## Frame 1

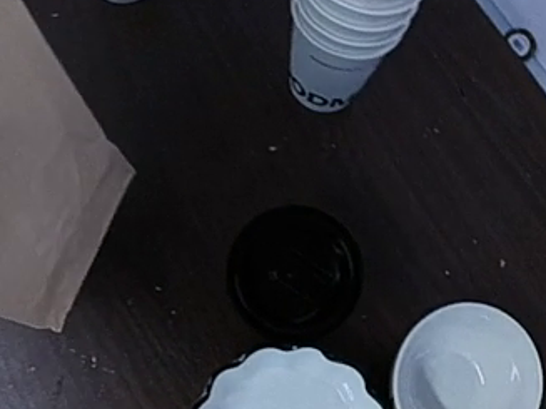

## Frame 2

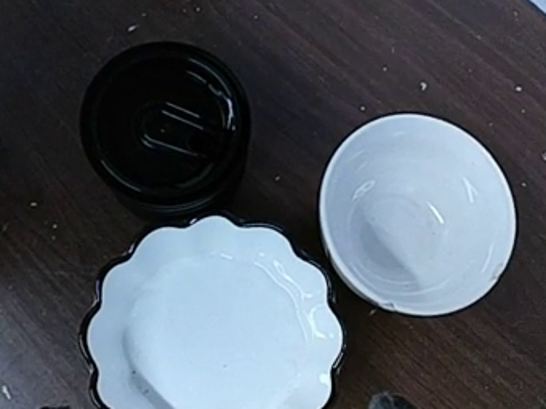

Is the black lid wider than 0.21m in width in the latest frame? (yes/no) No
